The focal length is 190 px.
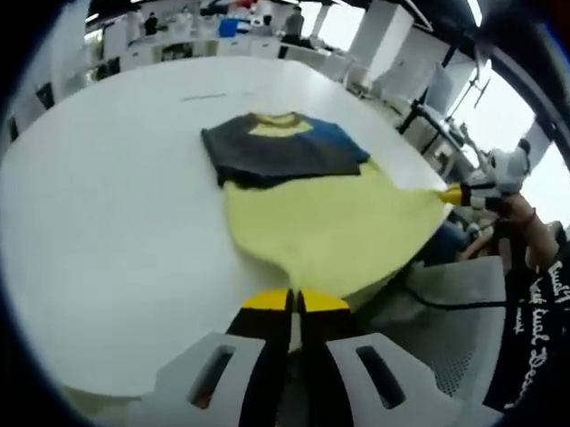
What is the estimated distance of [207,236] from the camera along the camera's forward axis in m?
0.22

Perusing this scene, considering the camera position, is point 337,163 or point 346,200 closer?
point 346,200

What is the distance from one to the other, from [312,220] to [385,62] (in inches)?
191.84

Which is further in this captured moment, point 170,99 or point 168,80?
point 168,80

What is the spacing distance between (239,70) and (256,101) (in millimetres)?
350

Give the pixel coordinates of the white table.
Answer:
[105,249]

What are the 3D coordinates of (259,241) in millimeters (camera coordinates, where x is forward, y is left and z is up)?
(224, 31, -33)

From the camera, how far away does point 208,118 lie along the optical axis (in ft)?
1.20

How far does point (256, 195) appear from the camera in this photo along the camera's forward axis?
0.27m

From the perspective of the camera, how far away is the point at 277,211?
25.4 centimetres

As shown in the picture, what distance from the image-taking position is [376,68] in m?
2.99

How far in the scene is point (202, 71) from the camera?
551mm

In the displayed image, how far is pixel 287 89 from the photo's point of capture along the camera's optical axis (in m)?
0.57

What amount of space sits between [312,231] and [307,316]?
16.2 cm

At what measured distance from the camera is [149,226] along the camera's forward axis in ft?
0.67

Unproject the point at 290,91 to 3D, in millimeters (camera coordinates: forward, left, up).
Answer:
(561, -16, 415)

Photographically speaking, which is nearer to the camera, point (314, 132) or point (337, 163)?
point (337, 163)

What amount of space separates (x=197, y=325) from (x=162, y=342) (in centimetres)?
5.0
